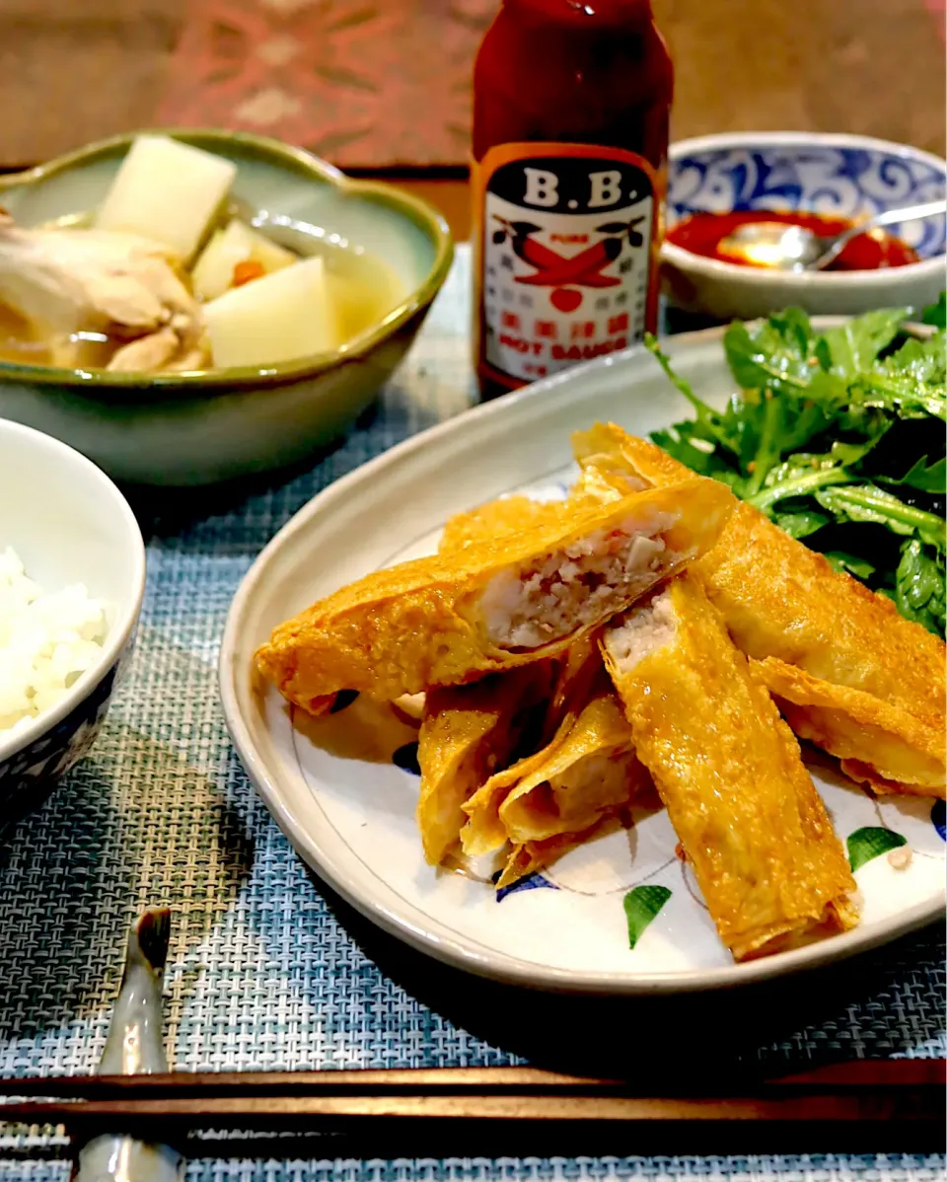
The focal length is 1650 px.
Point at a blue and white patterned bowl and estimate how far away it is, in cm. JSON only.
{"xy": [812, 190], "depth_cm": 57.4}
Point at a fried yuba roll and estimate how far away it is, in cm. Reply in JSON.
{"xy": [490, 598], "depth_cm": 36.8}
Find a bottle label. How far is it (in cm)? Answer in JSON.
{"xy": [561, 257], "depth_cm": 46.4}
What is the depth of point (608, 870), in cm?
36.9
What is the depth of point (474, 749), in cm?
37.3
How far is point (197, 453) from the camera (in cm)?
44.8
